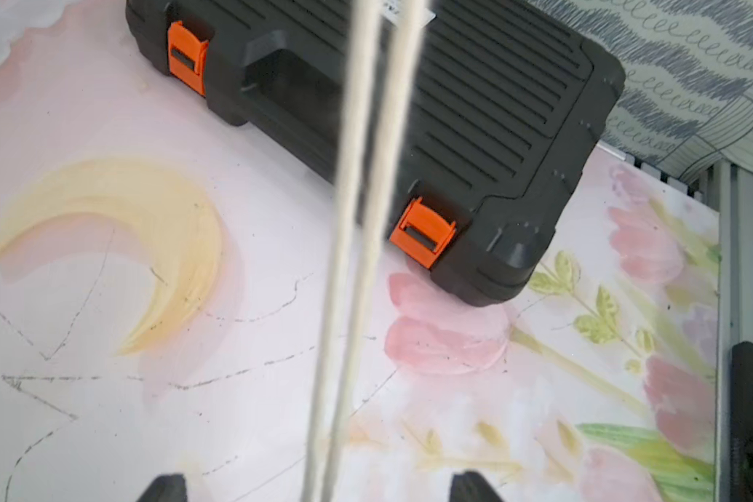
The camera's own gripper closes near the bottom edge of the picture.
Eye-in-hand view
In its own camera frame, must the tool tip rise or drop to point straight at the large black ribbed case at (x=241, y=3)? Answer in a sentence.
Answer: Go up to aim at the large black ribbed case at (x=241, y=3).
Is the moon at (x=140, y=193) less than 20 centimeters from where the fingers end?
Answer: No.
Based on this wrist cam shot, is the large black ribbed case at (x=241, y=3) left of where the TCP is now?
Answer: Yes.
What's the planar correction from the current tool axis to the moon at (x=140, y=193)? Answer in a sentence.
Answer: To line the gripper up with the moon at (x=140, y=193) in its own frame, it should move 13.5 centimeters left and 6.2 centimeters down.
